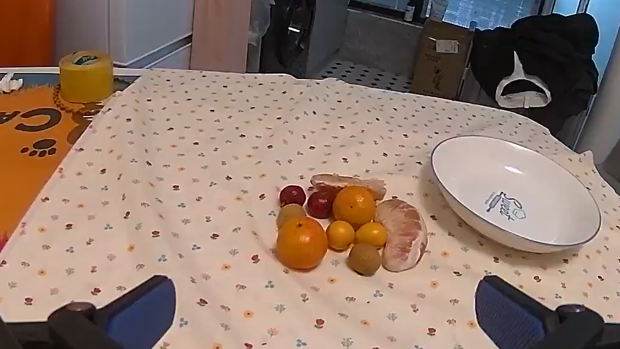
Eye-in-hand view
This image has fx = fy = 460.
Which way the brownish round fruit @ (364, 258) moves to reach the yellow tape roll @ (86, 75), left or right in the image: left.
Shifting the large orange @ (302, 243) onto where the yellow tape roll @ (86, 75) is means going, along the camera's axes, 303 mm to the left, 185 mm up and 184 mm forward.
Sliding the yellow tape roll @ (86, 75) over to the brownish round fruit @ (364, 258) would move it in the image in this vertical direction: down.
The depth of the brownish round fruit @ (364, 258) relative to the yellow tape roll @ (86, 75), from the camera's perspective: closer.
